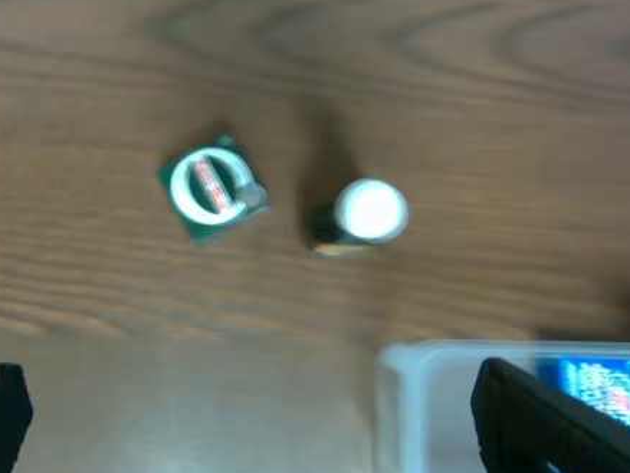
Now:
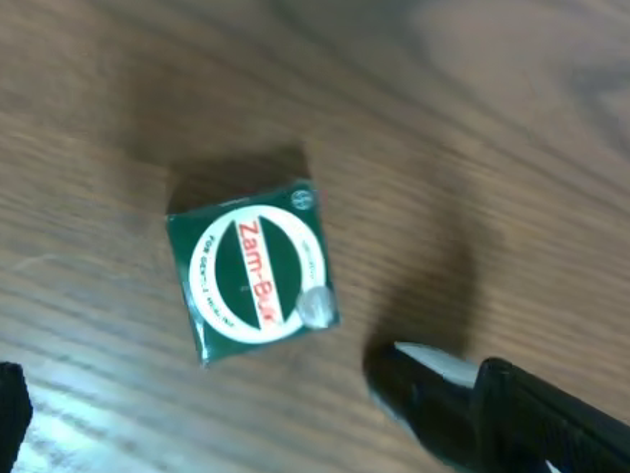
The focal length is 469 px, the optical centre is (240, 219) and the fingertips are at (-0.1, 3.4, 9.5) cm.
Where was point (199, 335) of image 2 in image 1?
[189, 231]
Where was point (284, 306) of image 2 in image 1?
[230, 198]
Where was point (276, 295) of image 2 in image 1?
[225, 193]
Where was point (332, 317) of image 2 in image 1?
[261, 198]
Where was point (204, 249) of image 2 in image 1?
[177, 179]
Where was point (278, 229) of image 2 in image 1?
[216, 158]
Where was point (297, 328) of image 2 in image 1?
[242, 208]
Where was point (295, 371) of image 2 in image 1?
[258, 248]
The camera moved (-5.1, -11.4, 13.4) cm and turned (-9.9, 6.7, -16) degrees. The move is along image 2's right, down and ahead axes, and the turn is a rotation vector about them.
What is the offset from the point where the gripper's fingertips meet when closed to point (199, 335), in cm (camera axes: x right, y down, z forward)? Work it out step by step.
In image 1: (189, 231)
Lens distortion: small
Without the rotation = (189, 231) rotated by (9.9, -6.7, 16) degrees = (142, 127)
Shift in y = 127 - 335 = -208 px
Pixels from centre = 127 - 219 = -92 px
Depth = (focal length * move down - pixels from centre * move ahead) / shift = (469 * (-11.4) - (-92) * 13.4) / (-208) = (-5346.6 - (-1232.8)) / (-208) = -4113.8 / (-208) = 19.8 cm
Right of the camera = (x - centre x) * depth / focal length = (199 - 240) * 19.8 / 469 = -1.7 cm
Down from the camera = (y - centre y) * depth / focal length = (335 - 219) * 19.8 / 469 = 4.9 cm
Offset = (right, down, depth) - fingertips = (-1.7, 4.9, 19.8) - (-0.1, 3.4, 9.5) = (-1.6, 1.5, 10.3) cm
Between the fingers? no
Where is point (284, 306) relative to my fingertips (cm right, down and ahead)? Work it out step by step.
In image 1: (230, 198)
Lens distortion: small
Without the rotation = (230, 198) rotated by (9.9, -6.7, 16) degrees = (192, 106)
Shift in y = 106 - 306 = -200 px
Pixels from centre = 106 - 219 = -113 px
Depth = (focal length * move down - pixels from centre * move ahead) / shift = (469 * (-11.4) - (-113) * 13.4) / (-200) = (-5346.6 - (-1514.2)) / (-200) = -3832.4 / (-200) = 19.2 cm
Right of the camera = (x - centre x) * depth / focal length = (284 - 240) * 19.2 / 469 = 1.8 cm
Down from the camera = (y - centre y) * depth / focal length = (306 - 219) * 19.2 / 469 = 3.6 cm
Offset = (right, down, depth) - fingertips = (1.8, 3.6, 19.2) - (-0.1, 3.4, 9.5) = (1.9, 0.2, 9.7) cm
Between the fingers? no
